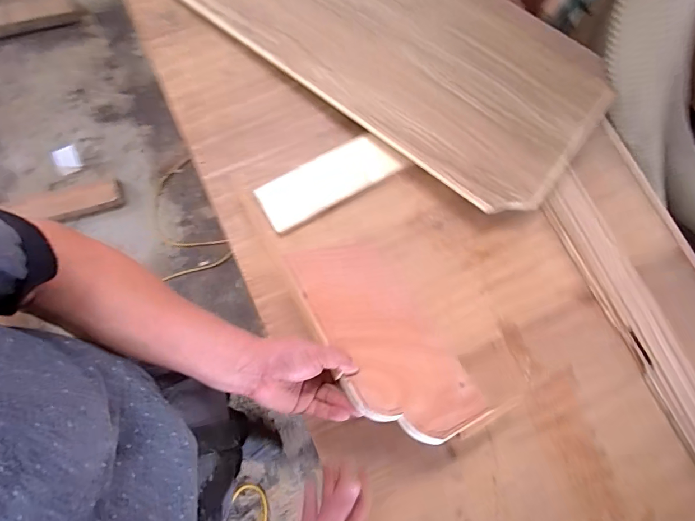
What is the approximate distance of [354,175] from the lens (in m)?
0.676

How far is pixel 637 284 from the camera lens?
64.1 cm

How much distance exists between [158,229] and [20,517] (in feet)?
4.453

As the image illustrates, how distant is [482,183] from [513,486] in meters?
0.493

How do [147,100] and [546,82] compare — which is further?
[147,100]

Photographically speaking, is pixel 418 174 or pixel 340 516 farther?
pixel 418 174

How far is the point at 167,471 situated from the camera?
12.95 inches

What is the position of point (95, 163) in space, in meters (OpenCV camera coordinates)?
(-0.971, -0.372, 1.447)

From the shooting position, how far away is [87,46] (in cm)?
149.8

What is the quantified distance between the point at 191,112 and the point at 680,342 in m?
0.941

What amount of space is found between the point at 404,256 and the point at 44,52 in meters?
1.737

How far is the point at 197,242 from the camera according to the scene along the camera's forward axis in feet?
4.621

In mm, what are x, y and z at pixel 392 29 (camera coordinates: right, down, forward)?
(87, -448, 729)

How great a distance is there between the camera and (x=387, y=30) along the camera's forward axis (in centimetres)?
72.9

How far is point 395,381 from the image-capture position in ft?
1.547

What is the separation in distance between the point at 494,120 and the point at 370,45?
10.75 inches

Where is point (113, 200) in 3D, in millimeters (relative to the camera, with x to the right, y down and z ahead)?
(-868, -222, 1394)

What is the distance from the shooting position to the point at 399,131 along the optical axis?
685 millimetres

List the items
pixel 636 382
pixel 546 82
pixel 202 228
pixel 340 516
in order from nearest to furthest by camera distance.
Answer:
pixel 340 516
pixel 636 382
pixel 546 82
pixel 202 228

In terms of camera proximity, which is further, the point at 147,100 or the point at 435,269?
the point at 147,100

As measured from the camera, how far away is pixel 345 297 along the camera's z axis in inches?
21.08

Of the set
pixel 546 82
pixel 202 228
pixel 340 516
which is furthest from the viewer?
pixel 202 228

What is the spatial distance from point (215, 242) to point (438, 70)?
101.4 centimetres
